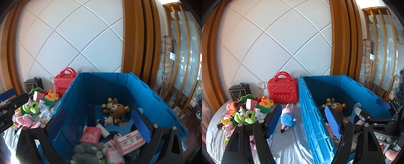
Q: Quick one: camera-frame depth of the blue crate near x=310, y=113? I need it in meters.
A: Estimated at 0.247 m.
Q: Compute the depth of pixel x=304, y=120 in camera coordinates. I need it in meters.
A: It's roughly 0.368 m from the lens.
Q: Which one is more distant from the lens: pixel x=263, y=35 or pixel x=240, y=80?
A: Pixel x=240, y=80 is deeper.
